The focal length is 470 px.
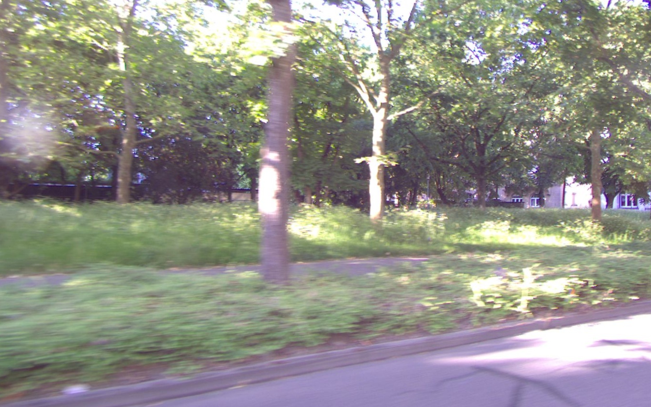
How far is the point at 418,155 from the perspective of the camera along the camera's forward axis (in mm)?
27798

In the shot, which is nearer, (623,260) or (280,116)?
(280,116)

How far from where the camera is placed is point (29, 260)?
837cm

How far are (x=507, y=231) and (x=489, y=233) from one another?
3.84 feet

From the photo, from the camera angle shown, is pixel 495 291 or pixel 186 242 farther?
pixel 186 242

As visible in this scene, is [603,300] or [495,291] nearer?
[495,291]

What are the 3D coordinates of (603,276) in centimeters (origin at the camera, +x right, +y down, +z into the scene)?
(446, 112, 742)

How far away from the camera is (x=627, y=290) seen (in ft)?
25.7

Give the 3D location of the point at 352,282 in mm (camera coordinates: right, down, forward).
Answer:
(384, 1063, 6576)

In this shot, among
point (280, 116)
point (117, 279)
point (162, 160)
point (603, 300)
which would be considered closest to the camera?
point (117, 279)

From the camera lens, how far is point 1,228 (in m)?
10.5

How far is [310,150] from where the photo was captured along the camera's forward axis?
19.7 metres

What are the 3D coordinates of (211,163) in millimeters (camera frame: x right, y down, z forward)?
(-6225, -2101, 25995)

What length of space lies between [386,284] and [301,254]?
167 inches

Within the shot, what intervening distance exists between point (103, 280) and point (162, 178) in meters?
20.7

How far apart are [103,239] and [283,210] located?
5.49 m

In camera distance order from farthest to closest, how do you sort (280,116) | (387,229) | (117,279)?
(387,229) → (280,116) → (117,279)

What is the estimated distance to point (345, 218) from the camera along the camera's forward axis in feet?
44.4

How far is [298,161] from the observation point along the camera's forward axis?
58.9 feet

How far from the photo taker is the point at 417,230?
14.4m

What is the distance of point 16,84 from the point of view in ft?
56.4

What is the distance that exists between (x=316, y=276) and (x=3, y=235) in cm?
693

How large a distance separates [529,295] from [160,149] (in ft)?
71.4
